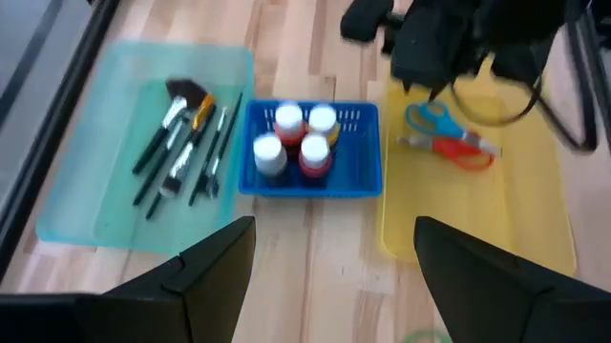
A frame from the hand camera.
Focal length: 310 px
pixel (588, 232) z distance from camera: 36.5 cm
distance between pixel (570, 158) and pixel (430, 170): 18.4 cm
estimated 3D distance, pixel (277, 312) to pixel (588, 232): 37.9 cm
